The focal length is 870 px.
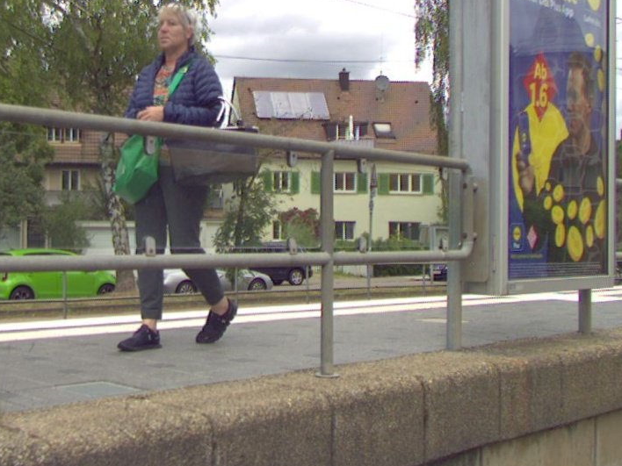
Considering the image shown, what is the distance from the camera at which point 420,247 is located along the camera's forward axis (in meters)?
4.01

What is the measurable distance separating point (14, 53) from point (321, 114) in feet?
26.7

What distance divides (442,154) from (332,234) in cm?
89

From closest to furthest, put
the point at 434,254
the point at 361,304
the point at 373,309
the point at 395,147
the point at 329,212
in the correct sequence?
the point at 329,212
the point at 395,147
the point at 434,254
the point at 373,309
the point at 361,304

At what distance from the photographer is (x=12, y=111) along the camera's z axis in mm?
2399

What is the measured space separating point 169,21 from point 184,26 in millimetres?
74

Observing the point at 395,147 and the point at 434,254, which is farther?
the point at 434,254

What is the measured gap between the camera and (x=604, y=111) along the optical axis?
541 cm

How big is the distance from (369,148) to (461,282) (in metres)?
1.09

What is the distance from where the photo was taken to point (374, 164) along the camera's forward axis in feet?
12.2

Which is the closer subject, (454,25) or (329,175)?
(329,175)

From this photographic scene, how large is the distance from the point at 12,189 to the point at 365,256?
5.58 ft

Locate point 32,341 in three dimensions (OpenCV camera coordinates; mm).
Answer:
(-1424, 539, 4301)

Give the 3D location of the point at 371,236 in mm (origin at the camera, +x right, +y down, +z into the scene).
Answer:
(234, 15, 3746)

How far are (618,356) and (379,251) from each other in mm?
1860

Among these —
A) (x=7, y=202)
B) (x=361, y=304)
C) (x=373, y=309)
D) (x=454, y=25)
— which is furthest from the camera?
(x=361, y=304)

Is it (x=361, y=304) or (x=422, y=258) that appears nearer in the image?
(x=422, y=258)

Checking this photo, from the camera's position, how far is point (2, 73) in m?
19.8

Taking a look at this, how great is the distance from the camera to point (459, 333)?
5091mm

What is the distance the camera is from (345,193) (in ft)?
11.5

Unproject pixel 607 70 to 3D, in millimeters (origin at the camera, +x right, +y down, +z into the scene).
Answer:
(1619, -881, 5335)

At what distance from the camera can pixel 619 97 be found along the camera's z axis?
552 centimetres

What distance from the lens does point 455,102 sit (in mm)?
4461
